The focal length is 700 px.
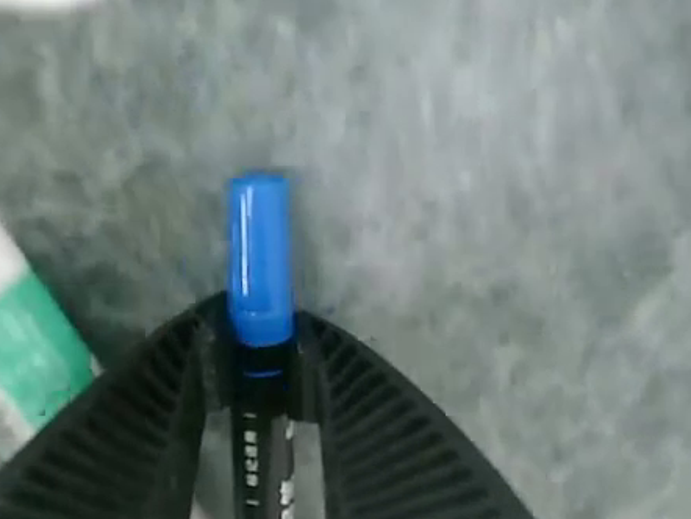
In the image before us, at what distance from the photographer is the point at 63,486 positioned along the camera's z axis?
0.088m

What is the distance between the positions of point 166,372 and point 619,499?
0.104m

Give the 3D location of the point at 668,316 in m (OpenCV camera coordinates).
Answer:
(0.063, 0.011, 0.142)

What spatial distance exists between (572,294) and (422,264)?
3.0cm

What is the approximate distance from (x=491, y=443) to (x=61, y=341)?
0.087m

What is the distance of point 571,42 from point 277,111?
0.170 feet

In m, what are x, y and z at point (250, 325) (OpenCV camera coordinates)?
(-0.016, 0.011, 0.121)

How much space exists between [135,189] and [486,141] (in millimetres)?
63

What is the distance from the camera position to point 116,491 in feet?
0.293

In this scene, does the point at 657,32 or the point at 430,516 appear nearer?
the point at 430,516

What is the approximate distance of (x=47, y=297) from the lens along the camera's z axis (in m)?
0.118

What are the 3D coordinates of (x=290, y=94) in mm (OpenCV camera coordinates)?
(-10, -28, 120)

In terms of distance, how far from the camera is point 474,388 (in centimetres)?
14.4

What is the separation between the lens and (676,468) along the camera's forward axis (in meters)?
0.155

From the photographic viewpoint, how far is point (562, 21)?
12.0 centimetres

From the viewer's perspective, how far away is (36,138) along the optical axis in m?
0.116

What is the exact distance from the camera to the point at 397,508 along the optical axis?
0.293ft

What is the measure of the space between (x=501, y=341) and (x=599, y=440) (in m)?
0.032

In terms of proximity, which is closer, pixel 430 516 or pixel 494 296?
pixel 430 516

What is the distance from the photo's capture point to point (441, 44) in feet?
0.392
